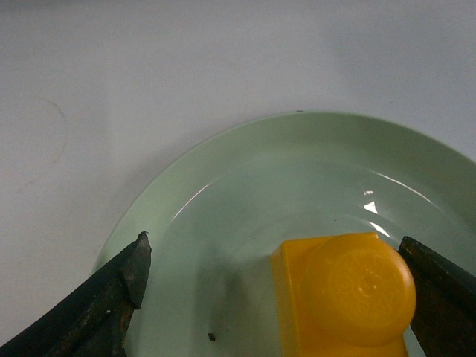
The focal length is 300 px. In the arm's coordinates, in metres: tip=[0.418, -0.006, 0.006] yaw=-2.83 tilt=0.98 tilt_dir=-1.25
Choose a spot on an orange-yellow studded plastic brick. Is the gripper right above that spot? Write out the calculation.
Orange-yellow studded plastic brick: pixel (346, 297)
Spot straight below the gripper: (266, 268)
Error right in the image ≈ 0.016 m
Error up in the image ≈ -0.016 m
Image right, in the arm's axes = (cos(yaw), sin(yaw)) = (cos(-2.83), sin(-2.83)) = (-0.952, -0.307)
Image up, in the arm's axes = (-sin(yaw), cos(yaw)) = (0.307, -0.952)
Move = error right · image right + error up · image up = 0.016 · (-0.952, -0.307) + (-0.016) · (0.307, -0.952) = (-0.020, 0.010) m
Goal = tip + move = (0.418, -0.006) + (-0.020, 0.010) = (0.398, 0.004) m
Length of the move = √((-0.020)² + 0.010²) = 0.022 m
Lined up (within 0.02 m)? 0.022 ≥ 0.02, so no
